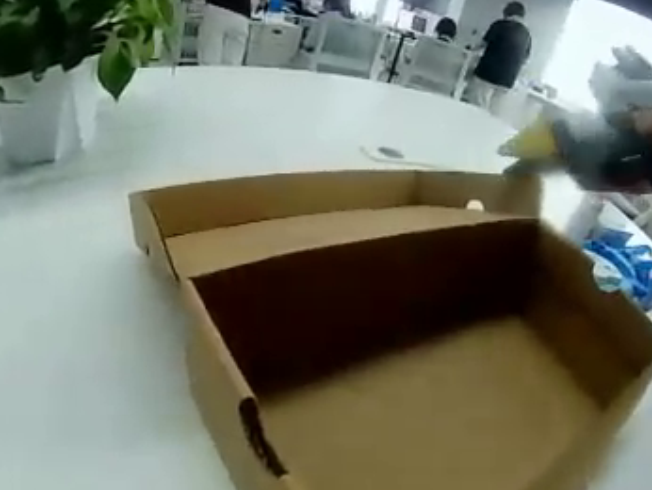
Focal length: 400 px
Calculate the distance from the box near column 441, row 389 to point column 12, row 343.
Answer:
About 28.8 cm apart.
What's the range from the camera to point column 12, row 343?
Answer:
That's 20.2 cm.
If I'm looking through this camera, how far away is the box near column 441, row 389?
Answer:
About 22.3 cm from the camera.
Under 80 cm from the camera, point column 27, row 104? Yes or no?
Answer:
Yes.
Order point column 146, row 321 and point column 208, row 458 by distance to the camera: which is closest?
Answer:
Going with point column 208, row 458.
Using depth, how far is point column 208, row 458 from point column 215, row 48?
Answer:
That's roughly 268.7 cm.
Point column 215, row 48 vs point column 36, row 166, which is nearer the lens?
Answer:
That's point column 36, row 166.
